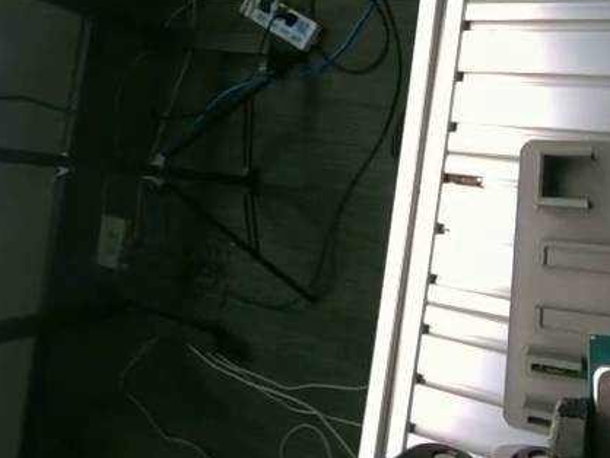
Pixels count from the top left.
Check the photo: how much farther is pixel (21,219) than pixel (422,161) in centimetres? Number only.

109.9

Which of pixel (296,439) and the grey tray at (593,272) is at the front, depth-wise?

grey tray at (593,272)

Estimate how far from the lens pixel (139,296) is. (Unit: centimetres) Number only.

134.1

Find the depth of pixel (364,96). (Unit: centimetres) Number only.

110.1

